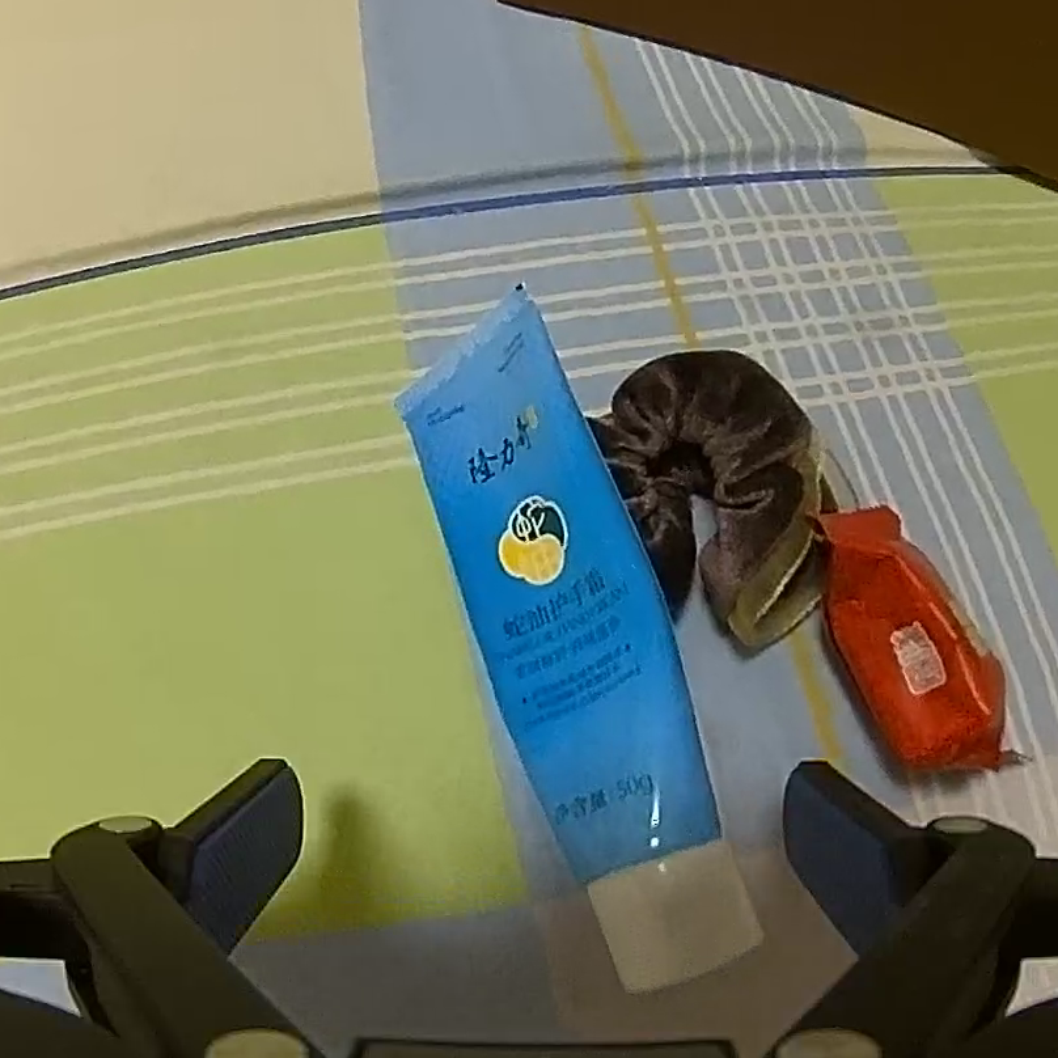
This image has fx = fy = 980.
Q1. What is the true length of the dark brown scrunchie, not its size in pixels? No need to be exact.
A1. 0.06 m

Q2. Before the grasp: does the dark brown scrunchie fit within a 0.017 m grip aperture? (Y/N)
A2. N

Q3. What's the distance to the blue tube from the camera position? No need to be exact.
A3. 0.19 m

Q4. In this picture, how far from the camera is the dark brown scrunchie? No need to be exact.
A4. 0.19 m

